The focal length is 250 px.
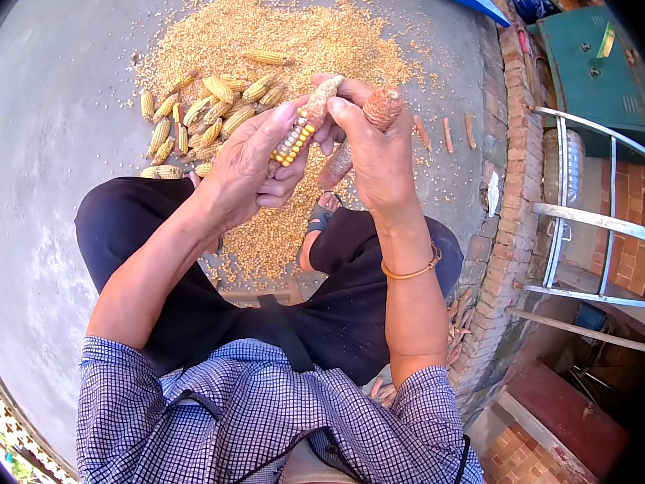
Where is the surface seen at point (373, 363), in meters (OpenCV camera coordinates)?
(0.084, 0.194, 0.360)

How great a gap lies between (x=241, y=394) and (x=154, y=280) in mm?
157

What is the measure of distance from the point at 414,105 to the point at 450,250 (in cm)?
66.2

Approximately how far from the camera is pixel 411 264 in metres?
0.237

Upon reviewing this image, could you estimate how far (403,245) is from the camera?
227mm

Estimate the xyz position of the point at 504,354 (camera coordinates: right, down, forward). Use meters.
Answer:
(1.086, 0.662, 1.062)

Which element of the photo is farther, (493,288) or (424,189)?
(493,288)

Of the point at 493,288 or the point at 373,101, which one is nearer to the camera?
the point at 373,101

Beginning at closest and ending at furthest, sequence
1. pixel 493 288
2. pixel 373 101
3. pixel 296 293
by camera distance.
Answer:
1. pixel 373 101
2. pixel 296 293
3. pixel 493 288

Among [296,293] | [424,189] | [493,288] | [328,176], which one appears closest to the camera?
[328,176]

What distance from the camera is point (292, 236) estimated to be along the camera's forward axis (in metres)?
0.742

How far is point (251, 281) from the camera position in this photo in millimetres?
746

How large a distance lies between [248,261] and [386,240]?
0.566 m

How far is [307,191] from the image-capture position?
2.306 feet

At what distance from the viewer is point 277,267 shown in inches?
29.71

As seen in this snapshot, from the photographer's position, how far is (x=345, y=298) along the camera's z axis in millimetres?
386

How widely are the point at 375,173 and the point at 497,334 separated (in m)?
1.294

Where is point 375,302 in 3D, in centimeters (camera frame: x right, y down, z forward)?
(7.8, 8.8, 35.3)

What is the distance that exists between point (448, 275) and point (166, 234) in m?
0.345

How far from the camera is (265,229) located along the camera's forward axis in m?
0.715

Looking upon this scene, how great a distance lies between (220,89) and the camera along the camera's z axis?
19.62 inches

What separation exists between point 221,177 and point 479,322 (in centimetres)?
123.4

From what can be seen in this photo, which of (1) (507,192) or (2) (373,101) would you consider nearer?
(2) (373,101)
